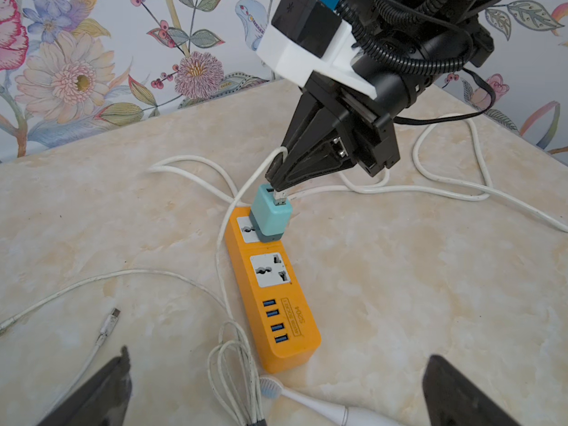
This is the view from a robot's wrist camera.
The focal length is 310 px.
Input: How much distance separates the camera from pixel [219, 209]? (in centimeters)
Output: Around 39.3 centimeters.
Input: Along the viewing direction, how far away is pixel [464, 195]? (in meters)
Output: Around 0.422 meters.
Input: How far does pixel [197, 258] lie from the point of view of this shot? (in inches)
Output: Around 13.7 inches.
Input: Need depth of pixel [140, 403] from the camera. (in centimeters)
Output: Around 26.4 centimeters.
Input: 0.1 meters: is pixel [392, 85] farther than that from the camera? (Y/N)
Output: Y.
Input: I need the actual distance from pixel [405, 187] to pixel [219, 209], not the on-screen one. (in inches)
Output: Around 10.0 inches.
